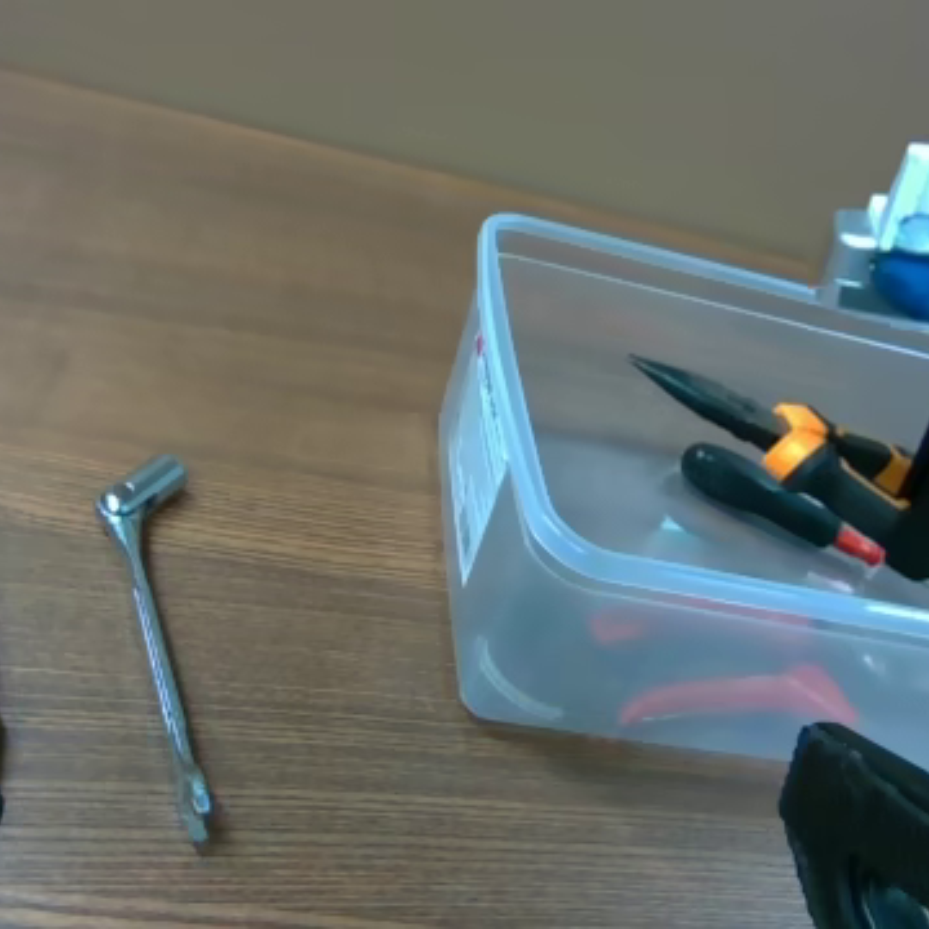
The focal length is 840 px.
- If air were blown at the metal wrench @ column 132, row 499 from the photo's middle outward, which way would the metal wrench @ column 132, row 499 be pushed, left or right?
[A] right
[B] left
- B
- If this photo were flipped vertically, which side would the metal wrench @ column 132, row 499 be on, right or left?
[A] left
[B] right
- A
